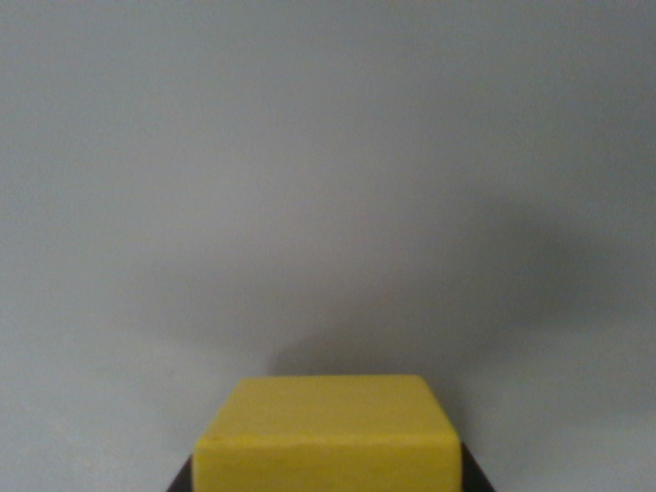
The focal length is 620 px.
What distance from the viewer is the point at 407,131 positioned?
0.148 m

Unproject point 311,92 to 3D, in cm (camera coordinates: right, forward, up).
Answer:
(-0.5, 14.7, 3.8)

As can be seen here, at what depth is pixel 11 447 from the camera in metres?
0.157

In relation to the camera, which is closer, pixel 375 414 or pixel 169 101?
pixel 375 414

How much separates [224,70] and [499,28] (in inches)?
2.53

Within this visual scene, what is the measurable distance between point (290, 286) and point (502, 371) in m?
0.055

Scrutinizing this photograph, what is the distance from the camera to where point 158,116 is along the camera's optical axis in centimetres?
14.9

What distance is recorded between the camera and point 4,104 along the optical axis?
0.149 m

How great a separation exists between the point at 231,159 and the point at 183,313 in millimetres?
39

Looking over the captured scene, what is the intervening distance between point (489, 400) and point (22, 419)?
11.5 centimetres

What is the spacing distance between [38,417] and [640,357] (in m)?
0.147

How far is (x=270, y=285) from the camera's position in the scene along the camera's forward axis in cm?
15.2

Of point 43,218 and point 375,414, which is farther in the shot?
point 43,218

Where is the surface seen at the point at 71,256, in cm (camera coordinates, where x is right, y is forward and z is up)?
(-6.3, 15.2, -0.1)

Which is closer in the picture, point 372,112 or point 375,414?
point 375,414

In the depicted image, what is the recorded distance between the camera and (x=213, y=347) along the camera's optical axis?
0.154 metres

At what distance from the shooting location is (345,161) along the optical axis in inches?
5.86

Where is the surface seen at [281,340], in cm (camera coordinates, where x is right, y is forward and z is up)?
(-1.2, 15.3, -2.2)

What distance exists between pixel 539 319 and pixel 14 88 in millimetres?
136

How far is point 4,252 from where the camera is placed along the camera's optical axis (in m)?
0.152

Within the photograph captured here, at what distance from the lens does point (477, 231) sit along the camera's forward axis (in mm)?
150
